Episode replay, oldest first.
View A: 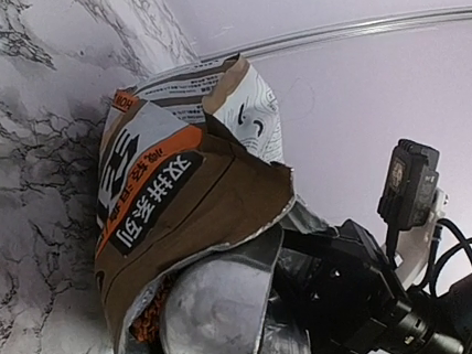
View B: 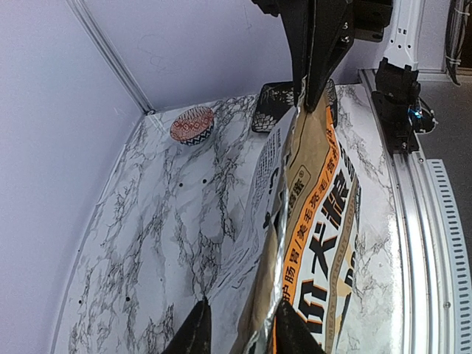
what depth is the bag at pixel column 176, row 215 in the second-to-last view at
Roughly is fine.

The distance from the camera to the bag at pixel column 176, row 215 in the second-to-last view comes out to 16 cm.

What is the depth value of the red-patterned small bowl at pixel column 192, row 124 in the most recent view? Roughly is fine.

From the look of it, the red-patterned small bowl at pixel column 192, row 124 in the most recent view is 63 cm from the camera.

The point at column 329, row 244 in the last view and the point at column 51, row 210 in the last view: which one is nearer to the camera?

Checking the point at column 329, row 244 in the last view against the point at column 51, row 210 in the last view, the one with less depth is the point at column 329, row 244 in the last view.

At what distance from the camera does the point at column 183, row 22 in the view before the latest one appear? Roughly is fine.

The camera sees the point at column 183, row 22 in the view before the latest one at a depth of 78 cm.

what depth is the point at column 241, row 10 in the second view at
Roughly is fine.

Looking through the camera, the point at column 241, row 10 in the second view is about 53 cm away.

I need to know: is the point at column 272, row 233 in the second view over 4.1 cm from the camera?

Yes

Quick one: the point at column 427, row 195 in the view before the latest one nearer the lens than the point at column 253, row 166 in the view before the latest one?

No

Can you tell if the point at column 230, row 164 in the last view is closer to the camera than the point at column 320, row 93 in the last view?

No

